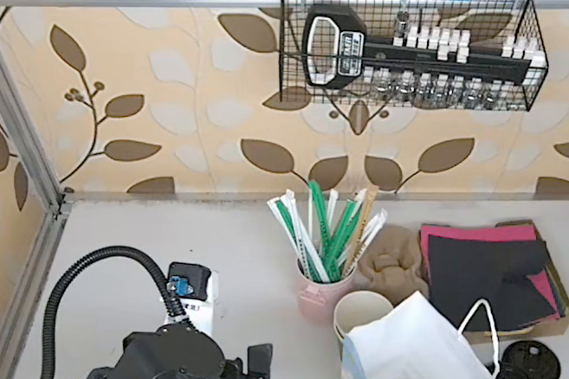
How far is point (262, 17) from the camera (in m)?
0.979
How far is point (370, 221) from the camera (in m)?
0.952
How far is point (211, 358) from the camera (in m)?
0.461
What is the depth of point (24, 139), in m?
1.141
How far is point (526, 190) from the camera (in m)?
1.256
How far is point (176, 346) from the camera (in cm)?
44.8
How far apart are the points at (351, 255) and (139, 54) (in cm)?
46.9
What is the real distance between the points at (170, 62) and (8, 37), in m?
0.252
